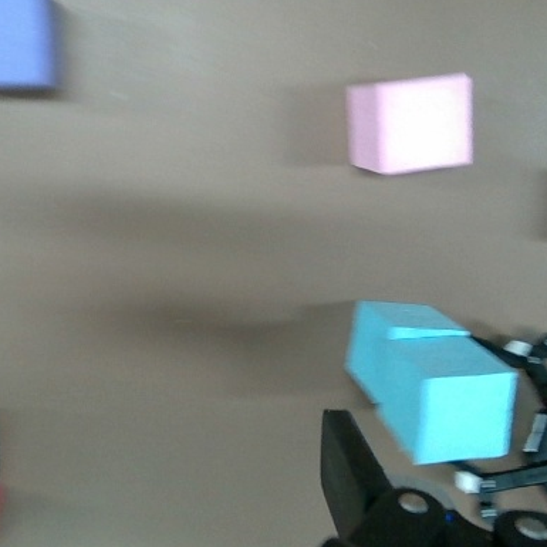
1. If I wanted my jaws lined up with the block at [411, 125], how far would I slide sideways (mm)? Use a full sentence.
For the fingers to line up with the block at [411, 125], the hand should shift 155 mm to the right.
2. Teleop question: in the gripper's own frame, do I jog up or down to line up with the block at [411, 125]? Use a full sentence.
To aim directly at the block at [411, 125], the end effector must shift, in its own frame, up.
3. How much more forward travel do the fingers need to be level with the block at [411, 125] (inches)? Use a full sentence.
Only counting the approach direction, the block at [411, 125] is forward of the fingertip plane by 8.5 in.
